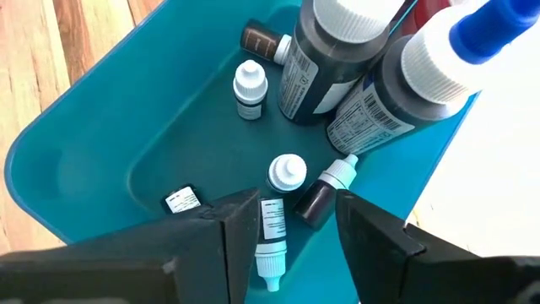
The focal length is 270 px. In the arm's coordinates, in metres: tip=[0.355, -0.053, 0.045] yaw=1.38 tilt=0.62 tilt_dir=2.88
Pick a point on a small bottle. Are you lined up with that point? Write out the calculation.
Small bottle: pixel (315, 205)
Where the gripper would land if it went straight down: (289, 207)
Gap right in the picture: about 0.012 m
Gap up in the picture: about 0.000 m
Picture right, in the arm's axes = (cos(yaw), sin(yaw)) = (cos(1.38), sin(1.38)) = (0.190, 0.982)
Picture up, in the arm's axes = (-sin(yaw), cos(yaw)) = (-0.982, 0.190)
Move = gap right * picture right + gap up * picture up = 0.012 * (0.190, 0.982) + 0.000 * (-0.982, 0.190) = (0.002, 0.012) m
Target = tip + move = (0.355, -0.053) + (0.002, 0.012) = (0.357, -0.041) m
Distance to move = sqrt(0.002^2 + 0.012^2) = 0.012 m
Lined up (within 0.02 m)? 0.012 < 0.02, so yes
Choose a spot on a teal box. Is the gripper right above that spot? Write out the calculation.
Teal box: pixel (143, 132)
Where the gripper would land if it went straight down: (289, 207)
Gap right in the picture: about -0.082 m
Gap up in the picture: about 0.039 m
Picture right, in the arm's axes = (cos(yaw), sin(yaw)) = (cos(1.38), sin(1.38)) = (0.190, 0.982)
Picture up, in the arm's axes = (-sin(yaw), cos(yaw)) = (-0.982, 0.190)
Move = gap right * picture right + gap up * picture up = -0.082 * (0.190, 0.982) + 0.039 * (-0.982, 0.190) = (-0.054, -0.073) m
Target = tip + move = (0.355, -0.053) + (-0.054, -0.073) = (0.301, -0.126) m
Distance to move = sqrt((-0.054)^2 + (-0.073)^2) = 0.091 m
Lined up (within 0.02 m)? 0.091 >= 0.02, so no
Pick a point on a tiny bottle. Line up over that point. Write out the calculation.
Tiny bottle: pixel (263, 42)
Where the gripper would land if it went straight down: (289, 207)
Gap right in the picture: about -0.016 m
Gap up in the picture: about 0.095 m
Picture right, in the arm's axes = (cos(yaw), sin(yaw)) = (cos(1.38), sin(1.38)) = (0.190, 0.982)
Picture up, in the arm's axes = (-sin(yaw), cos(yaw)) = (-0.982, 0.190)
Move = gap right * picture right + gap up * picture up = -0.016 * (0.190, 0.982) + 0.095 * (-0.982, 0.190) = (-0.096, 0.002) m
Target = tip + move = (0.355, -0.053) + (-0.096, 0.002) = (0.259, -0.051) m
Distance to move = sqrt((-0.096)^2 + 0.002^2) = 0.096 m
Lined up before moving (within 0.02 m)? 0.096 >= 0.02, so no
